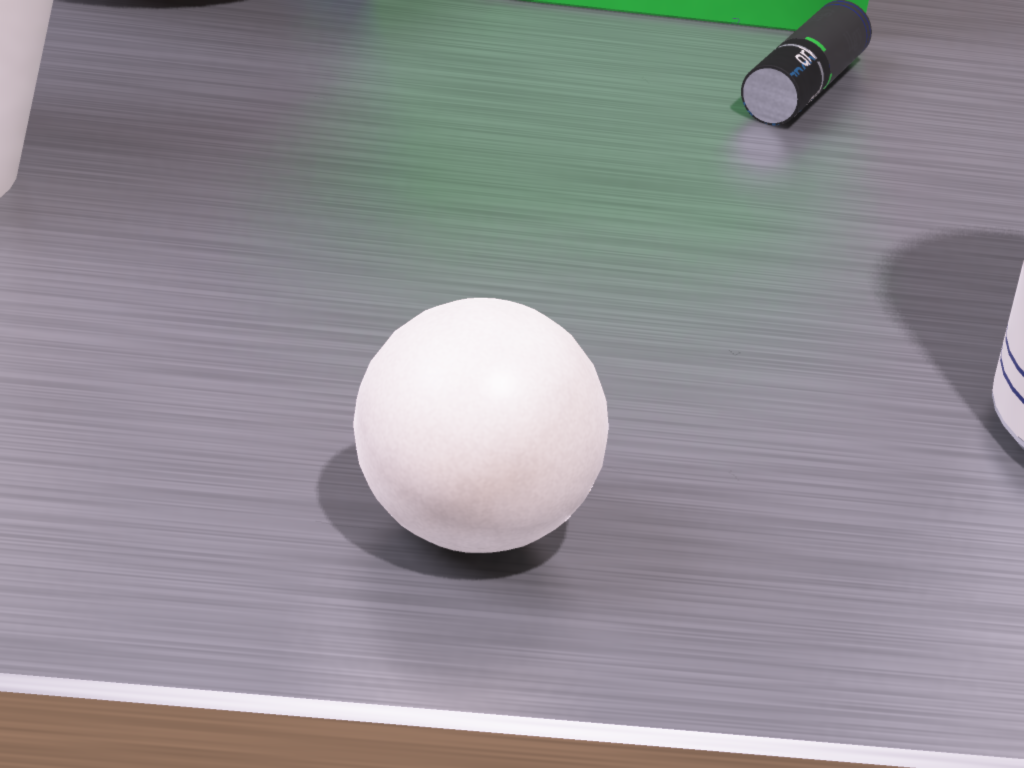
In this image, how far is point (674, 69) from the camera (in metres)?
0.726

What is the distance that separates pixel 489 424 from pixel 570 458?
0.016 meters

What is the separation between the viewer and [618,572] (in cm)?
53.5

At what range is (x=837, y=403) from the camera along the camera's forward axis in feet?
1.962

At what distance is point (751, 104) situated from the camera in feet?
2.315

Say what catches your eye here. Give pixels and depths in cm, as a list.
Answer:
- battery (806, 62): 70.7 cm

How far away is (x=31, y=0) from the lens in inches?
23.49

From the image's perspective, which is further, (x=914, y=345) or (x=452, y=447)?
(x=914, y=345)

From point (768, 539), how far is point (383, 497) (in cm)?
7.4

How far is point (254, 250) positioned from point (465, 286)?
0.042m

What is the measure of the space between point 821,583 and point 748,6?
0.804 feet

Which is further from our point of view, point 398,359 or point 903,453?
point 903,453

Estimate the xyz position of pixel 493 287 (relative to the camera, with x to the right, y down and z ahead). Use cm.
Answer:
(-0.4, -1.9, 61.9)

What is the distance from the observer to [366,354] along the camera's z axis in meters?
0.588

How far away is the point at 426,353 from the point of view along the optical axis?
1.683 feet

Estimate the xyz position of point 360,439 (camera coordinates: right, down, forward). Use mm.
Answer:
(-25, 9, 521)

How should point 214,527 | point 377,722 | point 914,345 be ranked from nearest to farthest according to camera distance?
1. point 377,722
2. point 214,527
3. point 914,345

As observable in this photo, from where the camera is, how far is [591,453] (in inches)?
20.41
